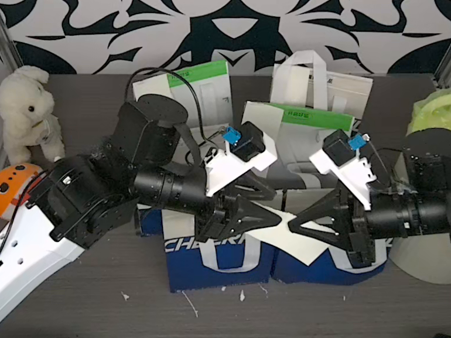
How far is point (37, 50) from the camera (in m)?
1.22
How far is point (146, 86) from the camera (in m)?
0.88
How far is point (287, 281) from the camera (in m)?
0.86
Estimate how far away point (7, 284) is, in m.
0.40
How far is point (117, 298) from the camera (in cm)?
85.8
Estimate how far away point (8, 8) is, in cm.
111.2
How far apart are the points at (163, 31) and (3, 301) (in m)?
0.87
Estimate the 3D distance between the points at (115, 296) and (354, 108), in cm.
60.0
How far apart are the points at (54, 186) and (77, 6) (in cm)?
78.8
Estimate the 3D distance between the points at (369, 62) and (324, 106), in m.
0.50
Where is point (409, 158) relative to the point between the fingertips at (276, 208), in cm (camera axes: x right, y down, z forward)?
13.0, -7.1, -9.0
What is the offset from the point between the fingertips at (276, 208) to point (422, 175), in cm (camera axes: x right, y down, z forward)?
14.1, -5.4, -9.4
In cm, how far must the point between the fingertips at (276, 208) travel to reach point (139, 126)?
22.5
